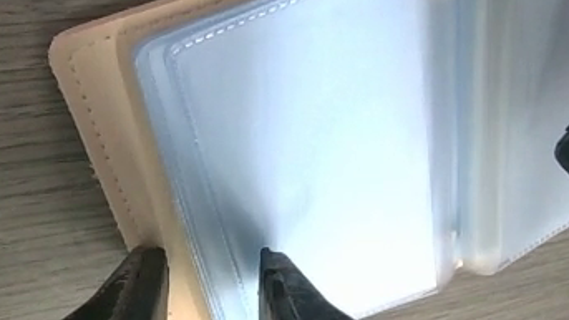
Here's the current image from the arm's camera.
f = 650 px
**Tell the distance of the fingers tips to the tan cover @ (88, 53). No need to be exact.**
6 cm

